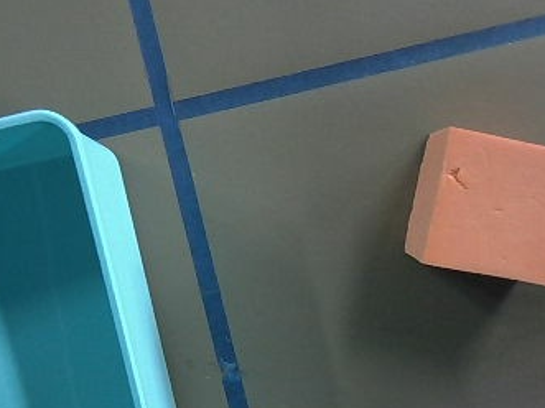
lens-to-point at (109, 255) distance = 292 millimetres
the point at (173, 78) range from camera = 385 millimetres
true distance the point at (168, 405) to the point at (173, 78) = 161 millimetres
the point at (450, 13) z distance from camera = 382 millimetres
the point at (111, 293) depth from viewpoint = 288 millimetres
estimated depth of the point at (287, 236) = 387 millimetres
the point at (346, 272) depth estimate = 388 millimetres
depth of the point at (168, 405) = 370 millimetres
